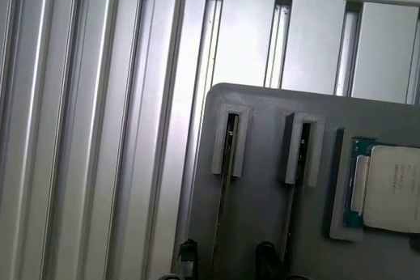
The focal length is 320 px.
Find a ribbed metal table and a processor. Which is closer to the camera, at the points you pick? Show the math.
Ribbed metal table: pixel (64, 164), depth ≈ 19.4 cm
Processor: pixel (397, 189), depth ≈ 15.5 cm
Compare the depths: 15.5 < 19.4
Closer: processor
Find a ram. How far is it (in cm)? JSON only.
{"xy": [222, 205], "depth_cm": 16.7}
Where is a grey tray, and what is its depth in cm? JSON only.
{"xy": [257, 204], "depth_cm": 17.3}
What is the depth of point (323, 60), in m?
0.179
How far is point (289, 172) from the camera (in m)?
0.152
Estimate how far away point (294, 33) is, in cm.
18.1
